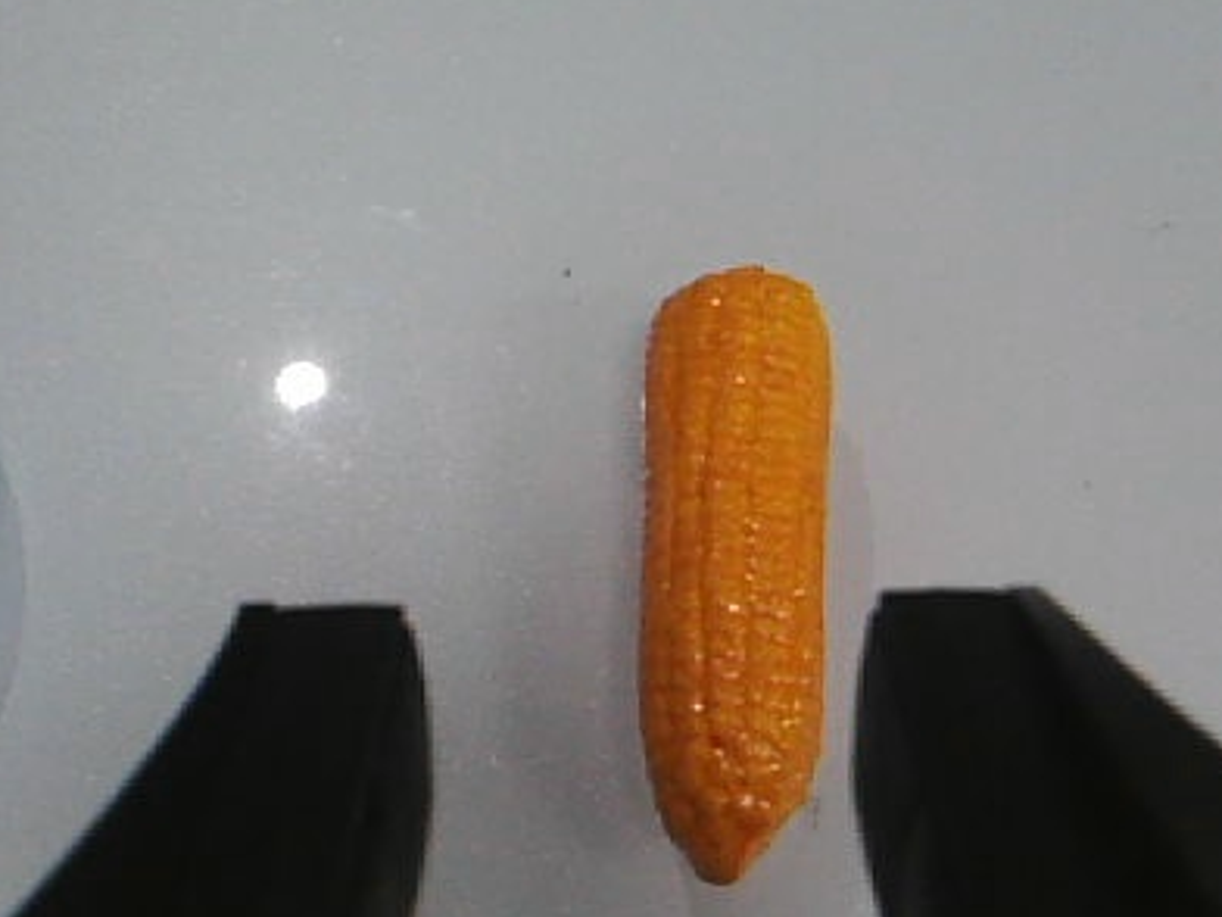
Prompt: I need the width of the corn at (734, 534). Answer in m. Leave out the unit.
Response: 0.037

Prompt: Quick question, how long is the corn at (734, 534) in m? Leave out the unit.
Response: 0.134

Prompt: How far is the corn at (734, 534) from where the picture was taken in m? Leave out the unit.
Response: 0.321

